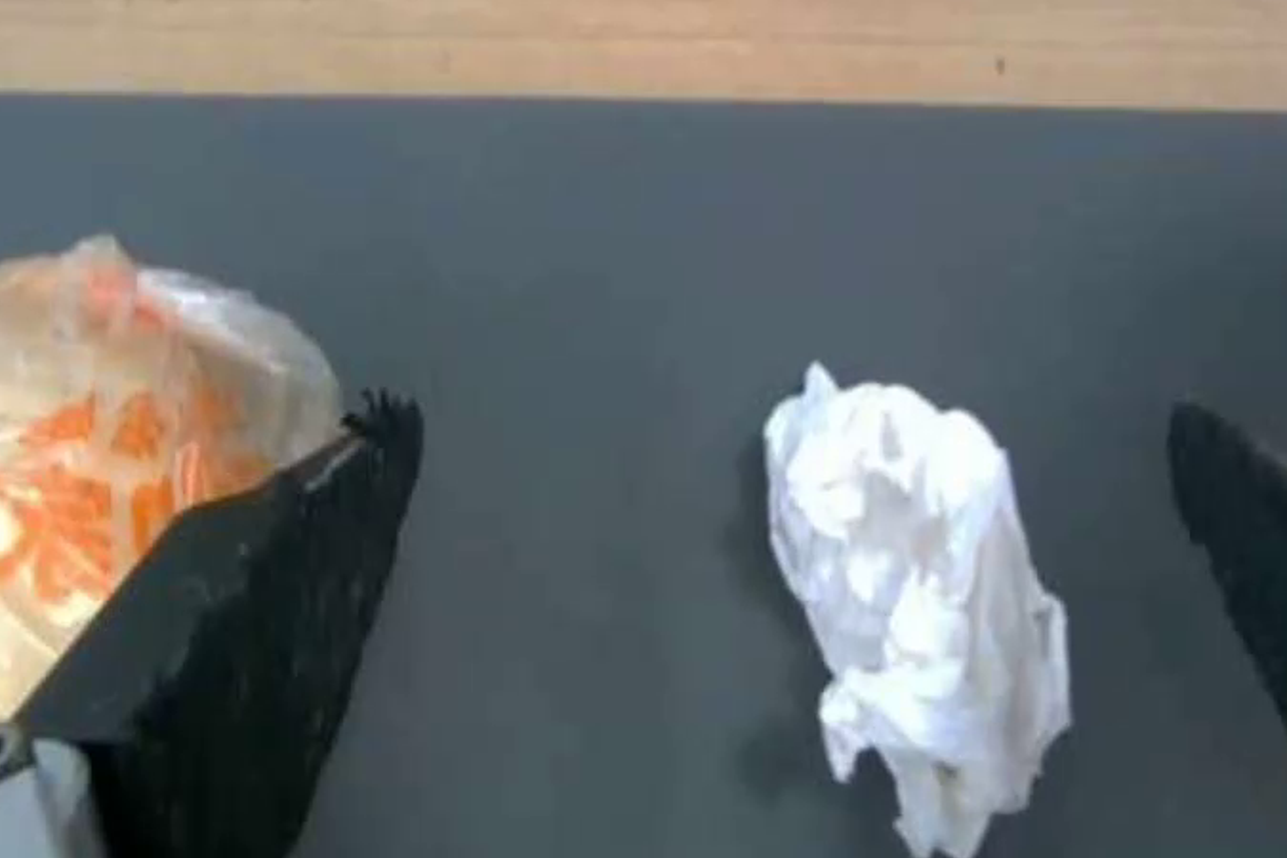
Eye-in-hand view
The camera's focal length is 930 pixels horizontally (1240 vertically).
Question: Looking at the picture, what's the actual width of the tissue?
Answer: 0.036 metres

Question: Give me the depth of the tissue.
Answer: 0.138 metres

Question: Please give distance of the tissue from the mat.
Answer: 0.116 metres

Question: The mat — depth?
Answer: 0.225 metres

